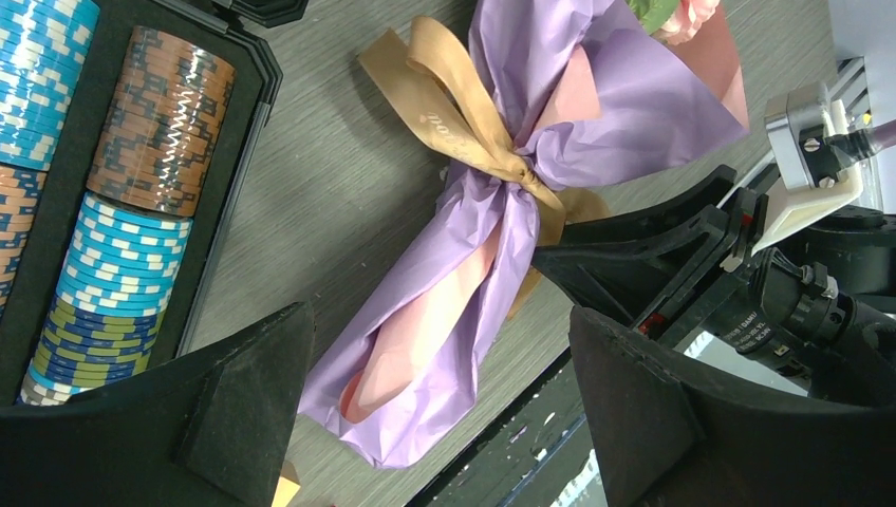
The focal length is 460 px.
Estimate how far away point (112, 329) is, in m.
0.18
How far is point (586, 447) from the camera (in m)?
0.42
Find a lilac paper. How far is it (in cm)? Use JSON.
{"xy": [664, 124], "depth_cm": 27.2}
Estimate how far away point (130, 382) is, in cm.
8.2
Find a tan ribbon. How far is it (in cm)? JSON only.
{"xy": [424, 69], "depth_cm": 22.7}
